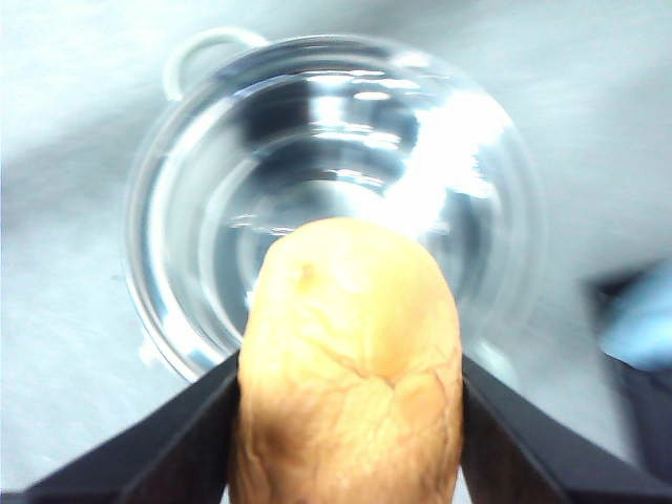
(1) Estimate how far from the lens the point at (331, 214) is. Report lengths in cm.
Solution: 41.1cm
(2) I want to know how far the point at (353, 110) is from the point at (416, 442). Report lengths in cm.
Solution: 28.6cm
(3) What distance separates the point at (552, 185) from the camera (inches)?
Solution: 17.3in
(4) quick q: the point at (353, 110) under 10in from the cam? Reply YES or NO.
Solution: NO
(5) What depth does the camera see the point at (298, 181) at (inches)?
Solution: 16.0in
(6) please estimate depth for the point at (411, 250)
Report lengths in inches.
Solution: 4.0in
